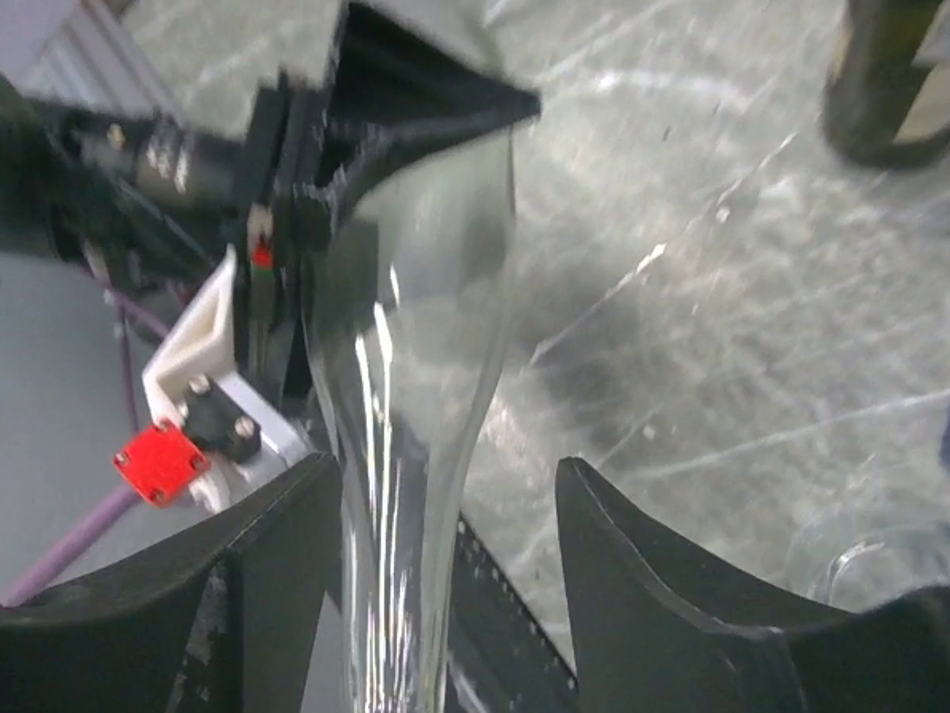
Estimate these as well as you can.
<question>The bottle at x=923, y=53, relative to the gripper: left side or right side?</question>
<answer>right</answer>
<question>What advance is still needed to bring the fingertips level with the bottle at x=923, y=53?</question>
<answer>about 195 mm</answer>
